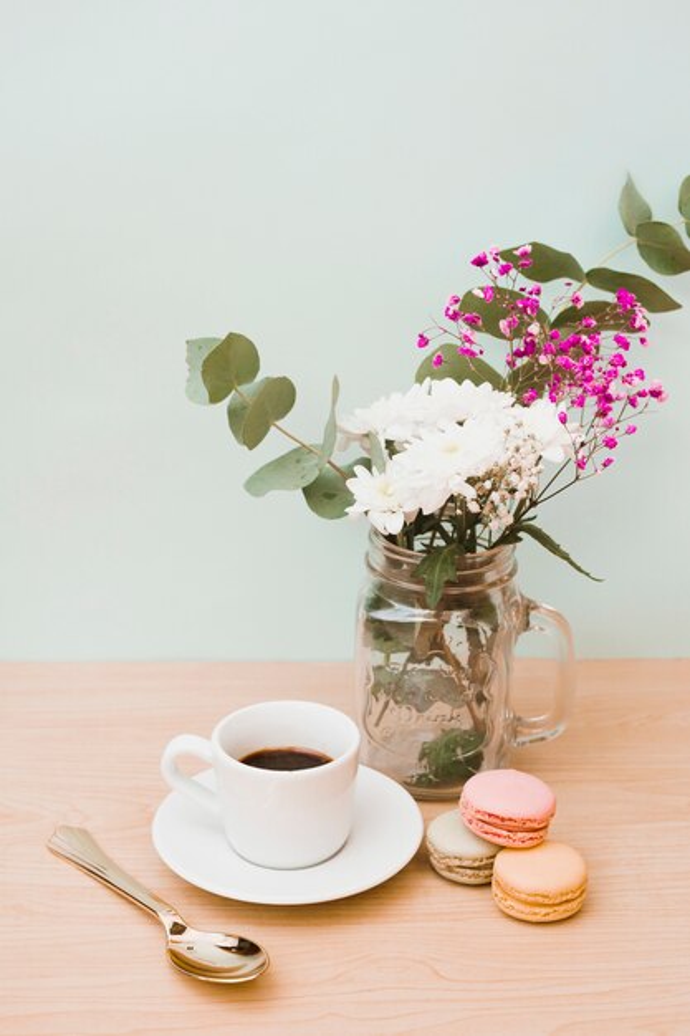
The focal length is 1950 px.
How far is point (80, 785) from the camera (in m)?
1.017
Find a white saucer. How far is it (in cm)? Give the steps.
Location: (305, 886)
Endpoints: (162, 856), (421, 839)
Size in pixels = √((421 − 162)² + (856 − 839)²) = 260 px
Physical size ≈ 12.5 cm
Distance from the camera = focal length × physical size / size in pixels = 1950 × 12.5 / 260 = 93.8 cm
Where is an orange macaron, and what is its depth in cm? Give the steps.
Location: (540, 882)
Endpoints: (492, 884), (586, 879)
Size in pixels = √((586 − 492)² + (884 − 879)²) = 94 px
Physical size ≈ 4.4 cm
Distance from the camera = focal length × physical size / size in pixels = 1950 × 4.4 / 94 = 91.3 cm
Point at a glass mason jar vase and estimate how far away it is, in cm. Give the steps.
Location: (449, 669)
Endpoints: (442, 798), (462, 556)
Size in pixels = √((462 − 442)² + (798 − 556)²) = 243 px
Physical size ≈ 12.5 cm
Distance from the camera = focal length × physical size / size in pixels = 1950 × 12.5 / 243 = 100.3 cm
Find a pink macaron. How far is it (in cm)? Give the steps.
Location: (508, 808)
Endpoints: (462, 795), (550, 820)
Size in pixels = √((550 − 462)² + (820 − 795)²) = 91 px
Physical size ≈ 4.4 cm
Distance from the camera = focal length × physical size / size in pixels = 1950 × 4.4 / 91 = 94.3 cm
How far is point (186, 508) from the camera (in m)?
1.142
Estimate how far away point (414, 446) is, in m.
0.946
